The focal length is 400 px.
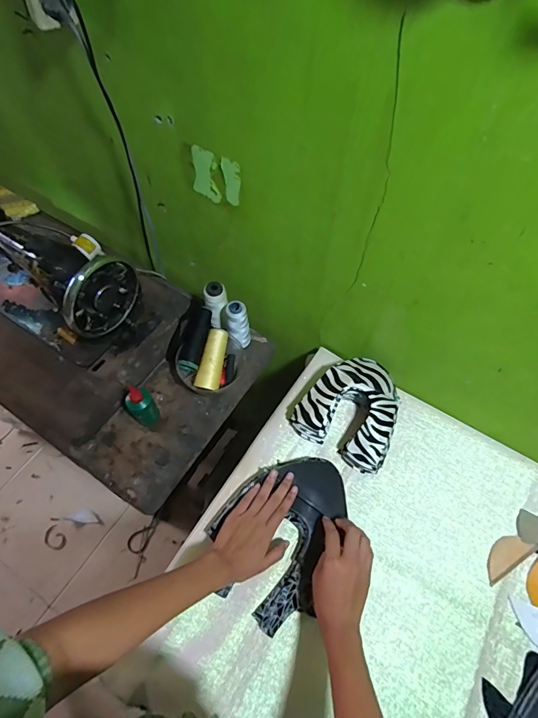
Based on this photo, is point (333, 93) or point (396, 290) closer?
point (333, 93)

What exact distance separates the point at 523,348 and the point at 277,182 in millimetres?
397

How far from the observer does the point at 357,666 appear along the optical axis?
0.442 metres

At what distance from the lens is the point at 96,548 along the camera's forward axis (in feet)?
4.180

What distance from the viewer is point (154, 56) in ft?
1.692

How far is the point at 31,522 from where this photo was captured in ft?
4.286

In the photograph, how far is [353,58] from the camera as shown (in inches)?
14.91

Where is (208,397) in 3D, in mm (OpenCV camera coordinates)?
(-112, 72, 737)

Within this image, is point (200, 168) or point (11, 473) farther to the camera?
point (11, 473)

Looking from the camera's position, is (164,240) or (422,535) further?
(164,240)

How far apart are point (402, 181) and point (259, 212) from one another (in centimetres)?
24.2

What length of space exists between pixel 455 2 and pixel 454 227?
199 mm

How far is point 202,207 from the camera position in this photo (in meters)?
0.680

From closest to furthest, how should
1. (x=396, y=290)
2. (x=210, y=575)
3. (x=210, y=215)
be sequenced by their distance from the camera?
(x=210, y=575) → (x=396, y=290) → (x=210, y=215)

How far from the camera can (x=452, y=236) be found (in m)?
0.455

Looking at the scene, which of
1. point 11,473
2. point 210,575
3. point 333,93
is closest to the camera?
point 333,93

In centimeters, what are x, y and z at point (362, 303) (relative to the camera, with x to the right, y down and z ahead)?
(14.9, -8.9, 63.8)

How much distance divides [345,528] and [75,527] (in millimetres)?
1100

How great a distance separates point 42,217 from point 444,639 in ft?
3.774

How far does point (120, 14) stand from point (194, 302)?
18.29 inches

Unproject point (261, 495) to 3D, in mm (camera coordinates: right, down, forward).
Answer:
(-11, 205, 600)

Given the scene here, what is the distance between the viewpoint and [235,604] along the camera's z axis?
0.573m

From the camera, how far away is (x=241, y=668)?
1.770ft
